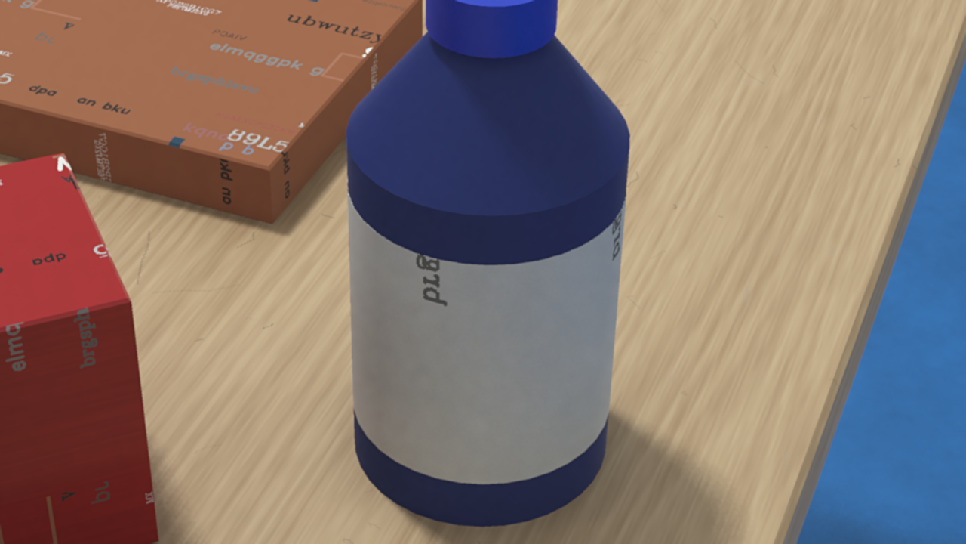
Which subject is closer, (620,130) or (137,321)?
(620,130)

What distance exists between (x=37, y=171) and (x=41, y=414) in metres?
0.07

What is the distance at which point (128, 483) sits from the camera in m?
0.47

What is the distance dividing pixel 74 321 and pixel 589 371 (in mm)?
126

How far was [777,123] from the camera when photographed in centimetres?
64.4

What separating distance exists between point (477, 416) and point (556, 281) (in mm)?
43

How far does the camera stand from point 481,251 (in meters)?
0.44

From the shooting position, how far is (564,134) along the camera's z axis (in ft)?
1.43

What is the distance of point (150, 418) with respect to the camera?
20.49 inches

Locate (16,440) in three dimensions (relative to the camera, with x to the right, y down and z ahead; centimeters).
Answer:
(-10.8, 3.9, 44.6)

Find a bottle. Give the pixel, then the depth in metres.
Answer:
(484, 267), 0.440 metres

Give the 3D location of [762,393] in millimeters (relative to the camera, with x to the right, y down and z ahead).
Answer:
(77, 34, 534)

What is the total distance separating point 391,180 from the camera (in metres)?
0.44

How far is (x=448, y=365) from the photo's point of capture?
18.08 inches

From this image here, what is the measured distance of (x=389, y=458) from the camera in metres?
0.49

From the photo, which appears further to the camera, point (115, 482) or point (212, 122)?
point (212, 122)

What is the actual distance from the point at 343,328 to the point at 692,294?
10.4cm

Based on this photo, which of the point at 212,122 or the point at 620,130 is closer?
the point at 620,130
